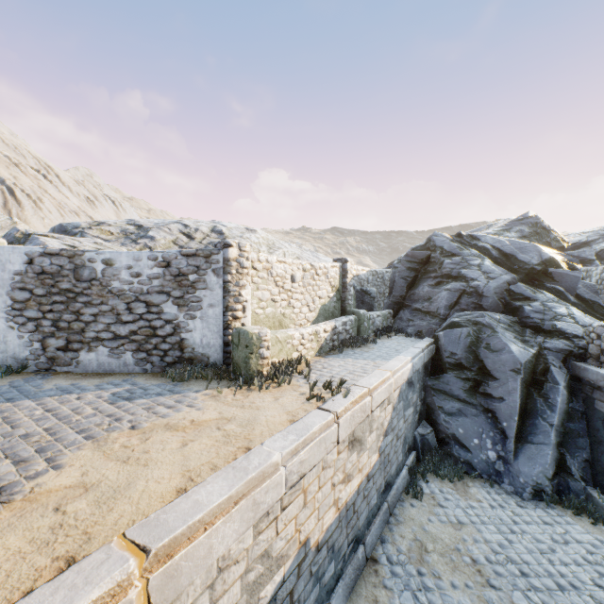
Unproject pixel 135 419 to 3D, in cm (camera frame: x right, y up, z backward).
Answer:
(-269, -190, -488)

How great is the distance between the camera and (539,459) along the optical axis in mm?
7977

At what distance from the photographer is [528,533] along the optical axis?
6746 mm

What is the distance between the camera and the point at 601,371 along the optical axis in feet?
26.2

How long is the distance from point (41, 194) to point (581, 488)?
54469mm

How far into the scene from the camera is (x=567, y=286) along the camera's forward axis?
10797 mm

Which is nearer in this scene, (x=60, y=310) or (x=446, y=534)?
(x=446, y=534)

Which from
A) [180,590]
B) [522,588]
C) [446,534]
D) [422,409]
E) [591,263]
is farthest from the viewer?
[591,263]

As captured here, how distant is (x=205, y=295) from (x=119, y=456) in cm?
397

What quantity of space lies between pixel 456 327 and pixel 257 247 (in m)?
10.9

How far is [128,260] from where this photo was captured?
7.16 m

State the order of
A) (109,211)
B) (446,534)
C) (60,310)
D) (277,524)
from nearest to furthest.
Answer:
1. (277,524)
2. (446,534)
3. (60,310)
4. (109,211)

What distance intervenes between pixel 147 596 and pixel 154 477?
1.30 m

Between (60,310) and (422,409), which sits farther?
(422,409)

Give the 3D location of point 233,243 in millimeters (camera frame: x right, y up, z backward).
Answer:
(-1624, 1400, -7168)

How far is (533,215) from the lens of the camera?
18031mm

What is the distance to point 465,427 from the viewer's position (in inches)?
364

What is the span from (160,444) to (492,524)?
7.66 meters

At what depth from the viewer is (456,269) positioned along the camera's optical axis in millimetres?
12086

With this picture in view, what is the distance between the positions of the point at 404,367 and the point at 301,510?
4.92m

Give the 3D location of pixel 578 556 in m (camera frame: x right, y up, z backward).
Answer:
(5.67, -5.22, -6.20)

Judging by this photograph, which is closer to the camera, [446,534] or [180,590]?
[180,590]

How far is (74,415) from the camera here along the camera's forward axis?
4980 millimetres
